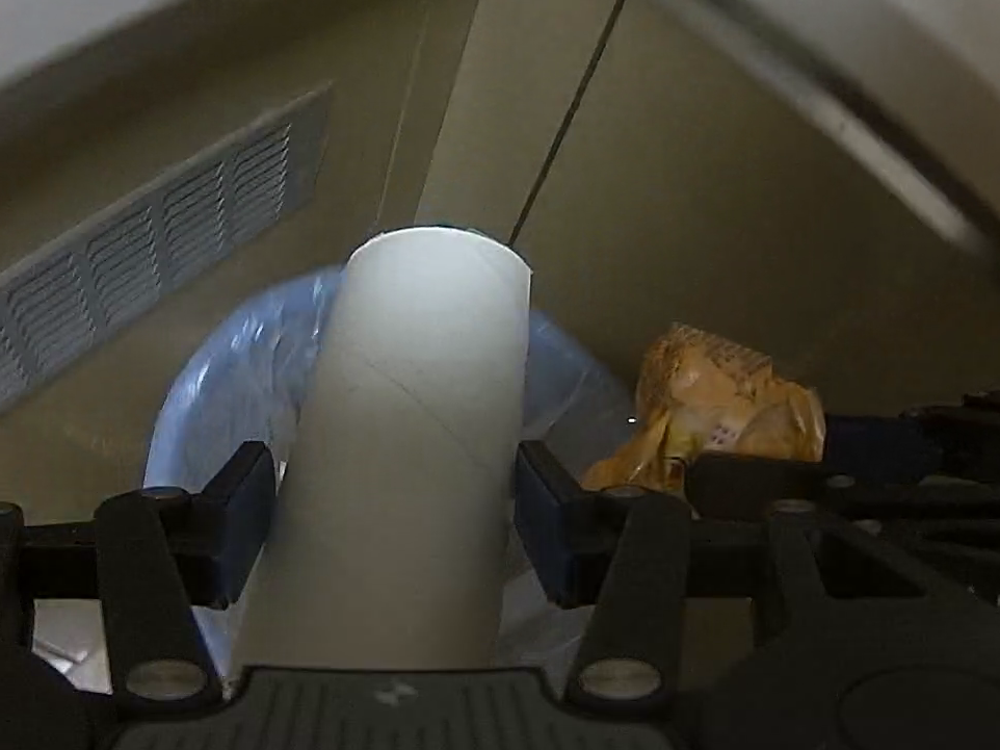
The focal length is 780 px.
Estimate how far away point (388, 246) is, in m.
0.18
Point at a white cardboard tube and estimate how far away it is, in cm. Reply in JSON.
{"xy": [415, 434], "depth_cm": 13.8}
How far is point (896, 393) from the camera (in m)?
0.31
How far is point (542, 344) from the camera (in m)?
0.41
